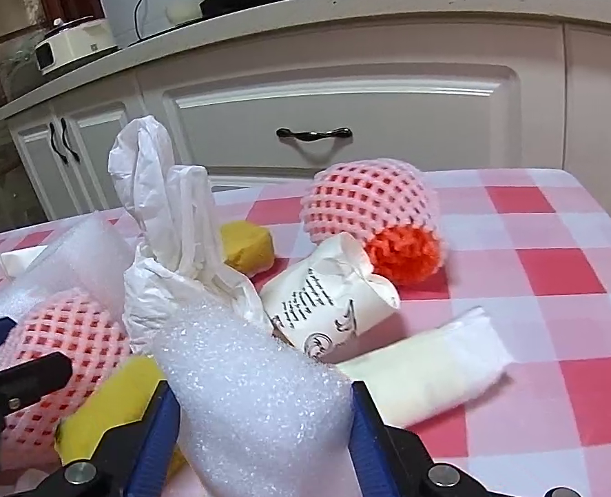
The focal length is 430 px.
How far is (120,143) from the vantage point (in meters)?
0.181

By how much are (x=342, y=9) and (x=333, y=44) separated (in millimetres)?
64

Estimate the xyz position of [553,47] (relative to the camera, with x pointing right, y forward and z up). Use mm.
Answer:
(297, 398, 241)

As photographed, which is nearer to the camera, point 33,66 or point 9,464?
point 9,464

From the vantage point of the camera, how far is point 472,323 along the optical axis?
0.192 meters

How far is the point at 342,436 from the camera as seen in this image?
0.115 m

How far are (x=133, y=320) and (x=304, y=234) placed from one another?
0.189 meters

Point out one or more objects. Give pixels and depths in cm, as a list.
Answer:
- white foam sheet (256, 420): 11.0 cm

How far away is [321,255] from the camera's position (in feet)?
0.707

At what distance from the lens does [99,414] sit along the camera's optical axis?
144mm

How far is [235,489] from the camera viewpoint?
0.112 m

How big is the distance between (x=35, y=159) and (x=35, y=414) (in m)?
1.287

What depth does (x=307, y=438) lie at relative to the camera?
0.357ft

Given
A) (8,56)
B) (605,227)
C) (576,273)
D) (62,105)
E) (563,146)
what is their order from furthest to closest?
(8,56), (62,105), (563,146), (605,227), (576,273)

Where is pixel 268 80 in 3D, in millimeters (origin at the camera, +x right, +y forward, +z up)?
(-52, 626, 263)

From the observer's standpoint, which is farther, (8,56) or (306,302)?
(8,56)

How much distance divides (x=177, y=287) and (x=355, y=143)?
0.480 metres

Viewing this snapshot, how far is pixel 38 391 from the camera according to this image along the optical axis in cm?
14.8
